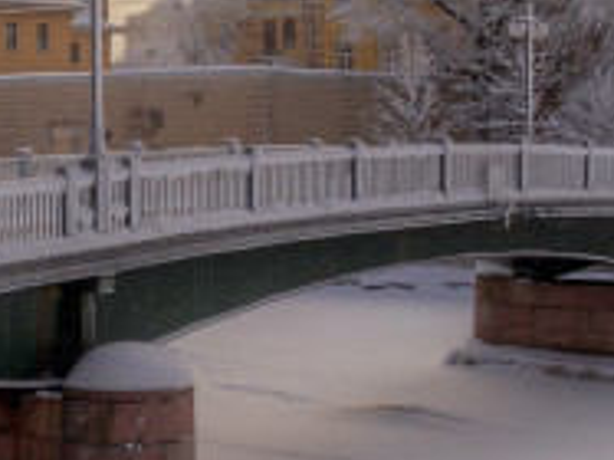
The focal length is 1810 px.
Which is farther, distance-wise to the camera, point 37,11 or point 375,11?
point 37,11

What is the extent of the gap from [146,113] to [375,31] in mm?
7098

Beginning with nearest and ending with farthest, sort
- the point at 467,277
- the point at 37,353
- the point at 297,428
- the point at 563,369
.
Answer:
1. the point at 37,353
2. the point at 297,428
3. the point at 563,369
4. the point at 467,277

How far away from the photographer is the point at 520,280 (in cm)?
3406

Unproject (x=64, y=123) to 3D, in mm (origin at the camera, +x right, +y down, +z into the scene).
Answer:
(-7215, -3175, 53615)

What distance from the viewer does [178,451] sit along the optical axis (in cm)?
1860

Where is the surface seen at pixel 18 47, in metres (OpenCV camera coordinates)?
(-10.49, -6.64, 65.32)

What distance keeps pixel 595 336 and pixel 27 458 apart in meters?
16.6

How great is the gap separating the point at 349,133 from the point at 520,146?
2858cm

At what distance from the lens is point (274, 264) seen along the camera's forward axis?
22.0m

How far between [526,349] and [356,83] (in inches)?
877

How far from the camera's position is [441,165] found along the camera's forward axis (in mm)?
24769

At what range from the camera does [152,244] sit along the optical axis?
19.3 meters

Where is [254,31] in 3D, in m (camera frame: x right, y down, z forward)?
(-2.28, -8.62, 78.92)

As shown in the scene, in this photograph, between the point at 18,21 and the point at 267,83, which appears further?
the point at 18,21

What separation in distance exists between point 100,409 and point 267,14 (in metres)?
61.2

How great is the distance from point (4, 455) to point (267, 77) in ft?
108

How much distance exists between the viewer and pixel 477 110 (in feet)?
155

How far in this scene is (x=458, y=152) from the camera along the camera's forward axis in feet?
81.4

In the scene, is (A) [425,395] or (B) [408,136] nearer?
(A) [425,395]

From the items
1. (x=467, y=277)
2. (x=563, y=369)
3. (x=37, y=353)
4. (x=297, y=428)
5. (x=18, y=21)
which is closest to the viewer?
(x=37, y=353)

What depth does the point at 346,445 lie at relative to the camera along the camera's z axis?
26246mm

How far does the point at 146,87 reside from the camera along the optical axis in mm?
53042
